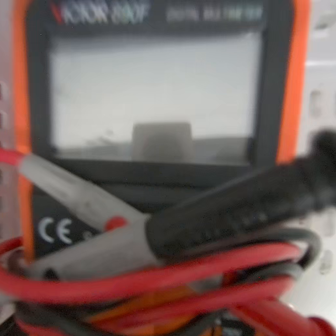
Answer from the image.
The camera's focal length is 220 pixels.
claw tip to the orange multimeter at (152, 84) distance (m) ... 0.086
